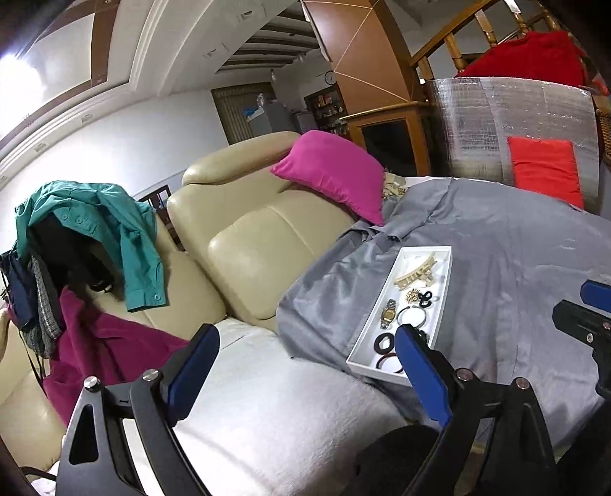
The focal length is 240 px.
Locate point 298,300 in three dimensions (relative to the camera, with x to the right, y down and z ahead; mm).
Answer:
(-17, 99, 608)

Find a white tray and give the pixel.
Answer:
(443, 284)

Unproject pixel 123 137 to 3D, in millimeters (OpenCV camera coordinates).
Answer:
(-2993, -2061, 2582)

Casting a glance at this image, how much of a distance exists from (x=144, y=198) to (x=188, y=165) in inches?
84.17

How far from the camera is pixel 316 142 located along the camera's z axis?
2.456ft

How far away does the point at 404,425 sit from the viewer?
1.145 feet

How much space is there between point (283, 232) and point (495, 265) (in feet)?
1.930

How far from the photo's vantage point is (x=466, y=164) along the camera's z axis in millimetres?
991

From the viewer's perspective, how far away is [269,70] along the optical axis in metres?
3.863

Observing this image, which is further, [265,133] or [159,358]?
[265,133]

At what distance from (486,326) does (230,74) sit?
5191mm

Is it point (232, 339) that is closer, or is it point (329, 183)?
point (232, 339)

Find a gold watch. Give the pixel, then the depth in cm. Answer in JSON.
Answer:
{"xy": [388, 314], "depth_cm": 46.1}

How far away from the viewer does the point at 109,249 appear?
0.488m

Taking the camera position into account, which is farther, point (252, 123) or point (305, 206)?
point (252, 123)

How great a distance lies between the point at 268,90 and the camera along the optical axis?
4273mm

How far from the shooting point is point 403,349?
3.93 inches

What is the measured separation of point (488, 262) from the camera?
1.478 feet

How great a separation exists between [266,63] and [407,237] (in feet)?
16.077
